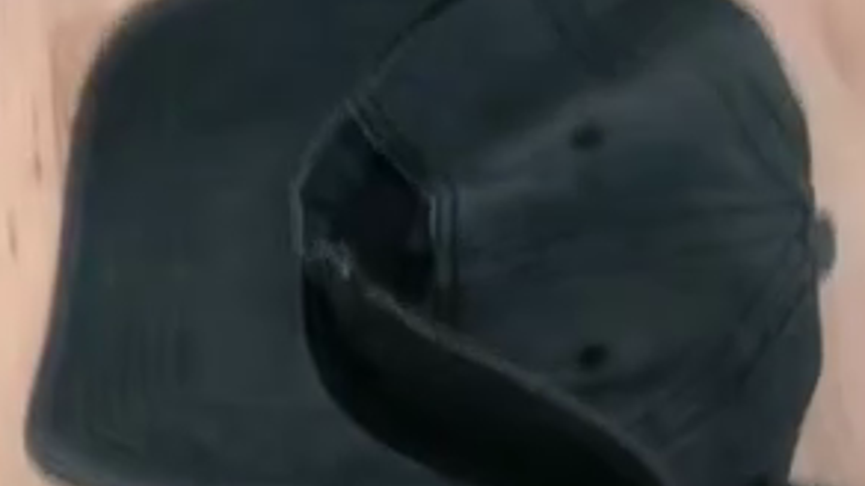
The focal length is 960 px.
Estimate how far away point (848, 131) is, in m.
0.286
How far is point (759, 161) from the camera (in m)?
0.251
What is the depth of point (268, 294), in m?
0.258
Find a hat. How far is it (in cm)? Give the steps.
Pixel: (442, 140)
Endpoints: (71, 155), (815, 220)
Size in the image = sqrt((815 - 71)^2 + (220 - 155)^2) = 747 px
Actual size: about 20.5 cm
Depth = focal length * actual size / size in the image = 960 * 20.5 / 747 = 26.3 cm
